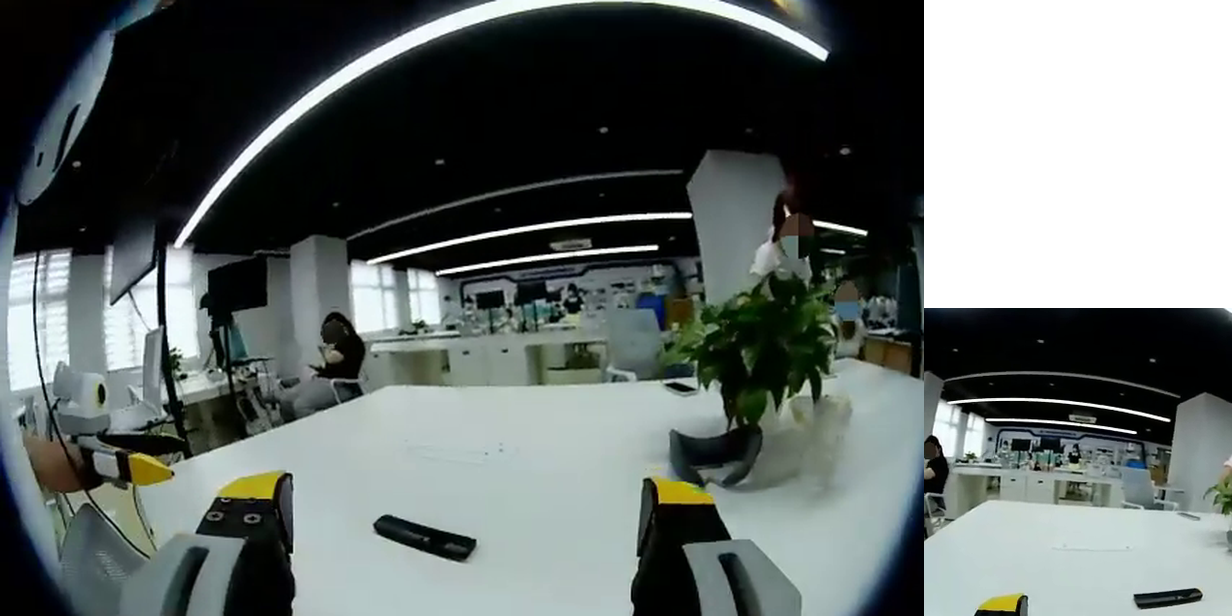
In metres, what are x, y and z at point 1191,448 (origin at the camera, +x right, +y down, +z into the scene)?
(1.747, -0.251, 2.844)

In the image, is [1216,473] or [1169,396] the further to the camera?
[1169,396]

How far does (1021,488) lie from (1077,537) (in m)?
2.12

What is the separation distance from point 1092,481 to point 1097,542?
204.9 cm

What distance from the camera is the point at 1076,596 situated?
34.4 cm

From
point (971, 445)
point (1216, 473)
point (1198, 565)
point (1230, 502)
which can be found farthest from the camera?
point (971, 445)

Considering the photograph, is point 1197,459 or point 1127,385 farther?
point 1127,385

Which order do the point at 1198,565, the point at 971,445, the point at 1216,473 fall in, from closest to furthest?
the point at 1198,565
the point at 1216,473
the point at 971,445

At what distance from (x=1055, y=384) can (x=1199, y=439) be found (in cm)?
282.6

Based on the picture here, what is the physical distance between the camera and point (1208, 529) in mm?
793

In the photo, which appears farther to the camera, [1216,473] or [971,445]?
[971,445]

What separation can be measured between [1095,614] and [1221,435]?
321.9cm

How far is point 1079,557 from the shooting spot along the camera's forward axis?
0.52m

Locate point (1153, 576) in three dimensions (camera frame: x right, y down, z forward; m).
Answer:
(0.171, 0.277, 0.412)

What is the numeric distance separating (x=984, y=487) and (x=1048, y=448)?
2.30m

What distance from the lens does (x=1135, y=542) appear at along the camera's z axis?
2.082ft

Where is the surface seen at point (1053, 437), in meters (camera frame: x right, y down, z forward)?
(-0.664, -0.644, 5.329)

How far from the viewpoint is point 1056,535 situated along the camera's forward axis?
684 mm

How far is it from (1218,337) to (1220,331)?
12.1 centimetres

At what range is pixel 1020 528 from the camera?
0.72 m

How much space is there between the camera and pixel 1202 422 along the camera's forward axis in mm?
2663

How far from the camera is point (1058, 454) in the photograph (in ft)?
17.02

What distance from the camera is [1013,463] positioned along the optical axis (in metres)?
5.08
